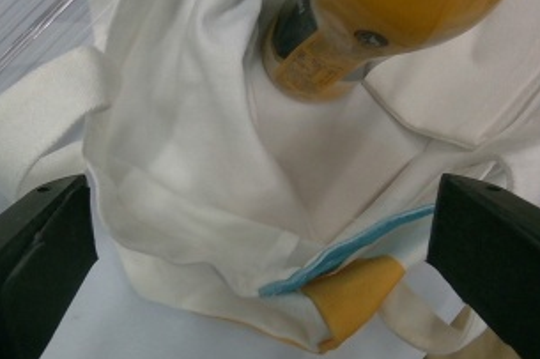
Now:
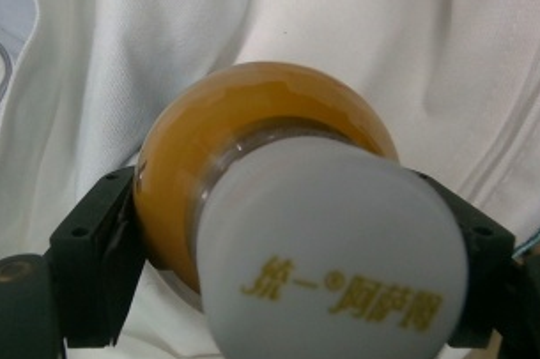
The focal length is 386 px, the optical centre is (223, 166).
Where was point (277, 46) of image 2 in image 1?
out of view
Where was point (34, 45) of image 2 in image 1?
out of view
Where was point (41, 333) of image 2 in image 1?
on the gripper
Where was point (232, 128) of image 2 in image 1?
out of view
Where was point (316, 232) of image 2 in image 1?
out of view
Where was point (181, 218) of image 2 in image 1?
out of view
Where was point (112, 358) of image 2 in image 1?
[172, 203]
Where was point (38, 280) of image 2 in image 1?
on the gripper
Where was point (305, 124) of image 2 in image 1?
out of view
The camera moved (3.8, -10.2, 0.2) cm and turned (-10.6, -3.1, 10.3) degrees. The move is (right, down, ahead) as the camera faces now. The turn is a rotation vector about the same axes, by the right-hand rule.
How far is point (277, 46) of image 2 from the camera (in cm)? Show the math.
Match in image 1: out of view, so can't triangulate
Depth by eye ≈ 20.5 cm
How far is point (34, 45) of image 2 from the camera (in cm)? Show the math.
Match in image 1: out of view, so can't triangulate
Depth by eye ≈ 12.5 cm
